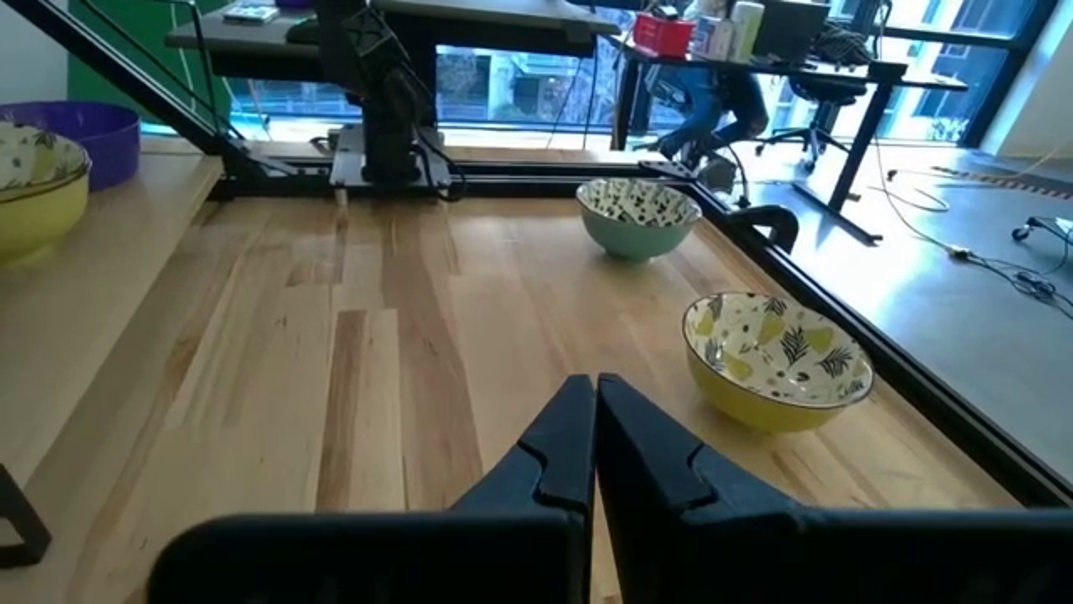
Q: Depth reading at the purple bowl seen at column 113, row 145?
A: 43.0 cm
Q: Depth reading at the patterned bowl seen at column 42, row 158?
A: 39.1 cm
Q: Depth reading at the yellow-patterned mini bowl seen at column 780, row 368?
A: 39.3 cm
